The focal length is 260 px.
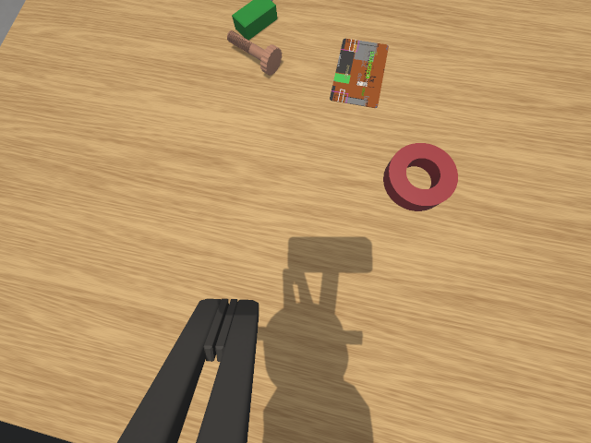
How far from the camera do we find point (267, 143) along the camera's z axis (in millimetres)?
286

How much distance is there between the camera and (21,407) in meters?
0.237

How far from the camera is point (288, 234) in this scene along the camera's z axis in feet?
0.861

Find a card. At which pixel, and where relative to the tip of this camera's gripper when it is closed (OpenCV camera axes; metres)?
(359, 73), offset (0.094, -0.196, 0.217)

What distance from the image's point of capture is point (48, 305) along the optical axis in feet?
0.840

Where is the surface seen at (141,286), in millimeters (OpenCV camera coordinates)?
(-150, 64, 257)

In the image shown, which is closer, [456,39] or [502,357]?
[502,357]

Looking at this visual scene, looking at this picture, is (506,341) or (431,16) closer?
(506,341)

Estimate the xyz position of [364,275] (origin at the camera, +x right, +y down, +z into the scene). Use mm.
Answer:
(66, 52, 251)

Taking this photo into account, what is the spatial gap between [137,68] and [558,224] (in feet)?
1.592

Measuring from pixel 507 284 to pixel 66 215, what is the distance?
0.443 m

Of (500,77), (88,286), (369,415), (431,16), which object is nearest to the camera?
(369,415)

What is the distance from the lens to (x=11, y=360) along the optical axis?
0.807 ft

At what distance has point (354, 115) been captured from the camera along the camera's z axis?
11.39 inches

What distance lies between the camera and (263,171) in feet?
0.915

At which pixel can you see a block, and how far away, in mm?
[254, 17], 300 mm

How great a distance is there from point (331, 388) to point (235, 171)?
0.227 m

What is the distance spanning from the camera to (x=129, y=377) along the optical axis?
239mm

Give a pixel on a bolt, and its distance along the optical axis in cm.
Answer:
[266, 56], 27.9 cm

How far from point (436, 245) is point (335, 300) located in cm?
11.1
